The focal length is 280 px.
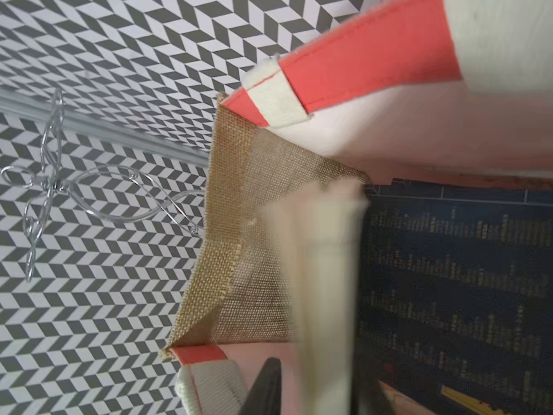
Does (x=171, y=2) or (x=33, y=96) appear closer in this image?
(x=171, y=2)

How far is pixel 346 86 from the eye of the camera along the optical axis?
4.58 inches

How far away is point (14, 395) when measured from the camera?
0.48 metres

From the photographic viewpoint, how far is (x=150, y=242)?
636 millimetres

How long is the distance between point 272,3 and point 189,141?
1.407 feet

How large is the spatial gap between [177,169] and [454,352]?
2.130ft

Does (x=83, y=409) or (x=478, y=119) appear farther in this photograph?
(x=83, y=409)

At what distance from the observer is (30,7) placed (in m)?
0.33

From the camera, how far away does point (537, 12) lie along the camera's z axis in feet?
0.21

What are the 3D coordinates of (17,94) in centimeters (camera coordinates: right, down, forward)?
(-45.0, -18.3, 51.3)

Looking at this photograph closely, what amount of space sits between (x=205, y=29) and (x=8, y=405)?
633mm

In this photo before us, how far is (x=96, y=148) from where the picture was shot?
592mm

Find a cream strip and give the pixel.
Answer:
(324, 298)

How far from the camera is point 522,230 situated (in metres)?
0.14

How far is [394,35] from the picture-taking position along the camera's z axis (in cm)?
8.8

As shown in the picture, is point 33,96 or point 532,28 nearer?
point 532,28

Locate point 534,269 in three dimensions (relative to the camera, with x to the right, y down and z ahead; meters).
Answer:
(0.139, 0.031, 0.139)

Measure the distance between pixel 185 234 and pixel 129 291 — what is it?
0.530 feet
